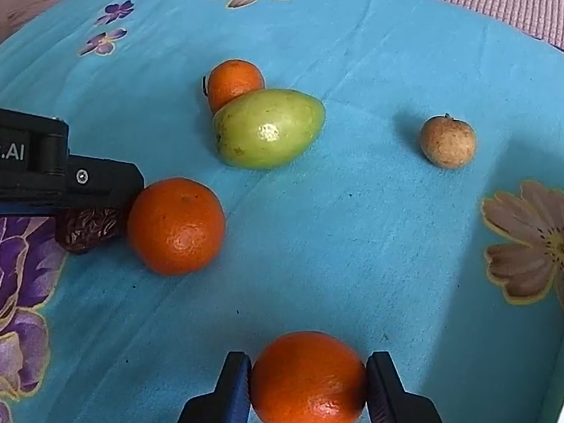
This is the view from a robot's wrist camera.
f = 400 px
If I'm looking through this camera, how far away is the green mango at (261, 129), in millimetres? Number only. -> 161
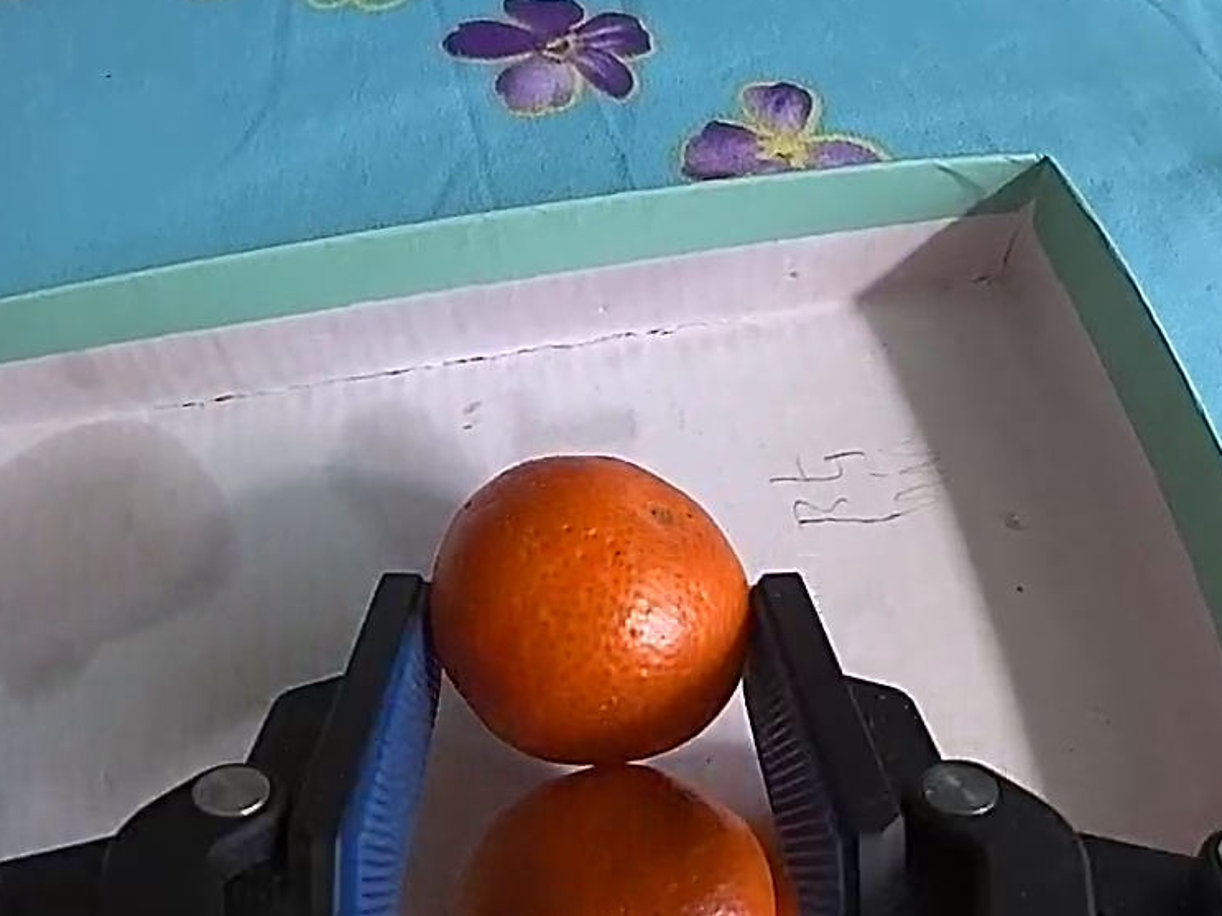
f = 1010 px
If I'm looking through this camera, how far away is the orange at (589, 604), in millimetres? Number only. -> 105
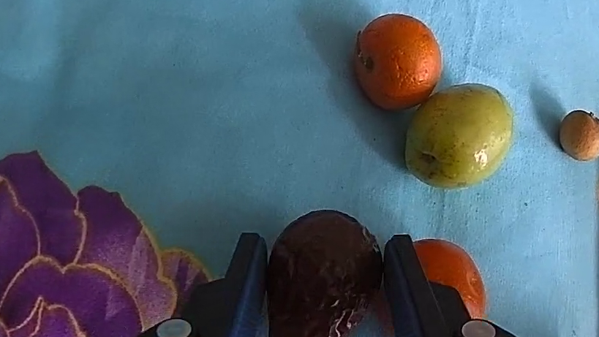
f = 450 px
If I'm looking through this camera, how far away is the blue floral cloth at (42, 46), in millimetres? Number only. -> 131
